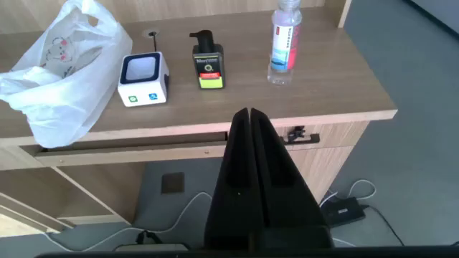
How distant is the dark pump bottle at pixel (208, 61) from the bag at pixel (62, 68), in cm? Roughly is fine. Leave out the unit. 38
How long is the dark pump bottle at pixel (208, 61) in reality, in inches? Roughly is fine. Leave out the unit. 5
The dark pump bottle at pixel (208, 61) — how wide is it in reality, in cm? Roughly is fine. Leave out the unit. 6
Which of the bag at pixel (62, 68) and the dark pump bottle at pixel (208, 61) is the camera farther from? bag
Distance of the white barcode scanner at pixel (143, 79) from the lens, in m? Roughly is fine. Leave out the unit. 0.51
